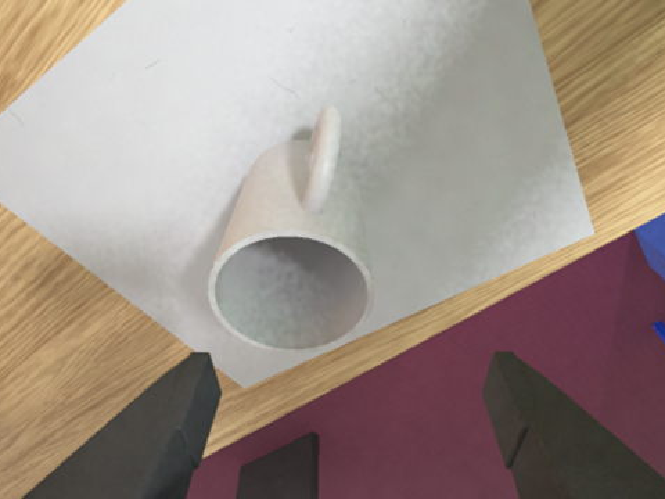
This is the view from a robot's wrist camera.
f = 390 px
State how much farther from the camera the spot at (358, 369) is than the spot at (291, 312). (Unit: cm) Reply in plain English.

The spot at (358, 369) is farther by 15.1 centimeters.

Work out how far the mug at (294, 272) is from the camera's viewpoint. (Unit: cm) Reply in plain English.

It's about 25.4 centimeters away.

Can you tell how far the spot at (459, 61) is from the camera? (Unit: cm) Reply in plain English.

Approximately 21.8 centimeters.

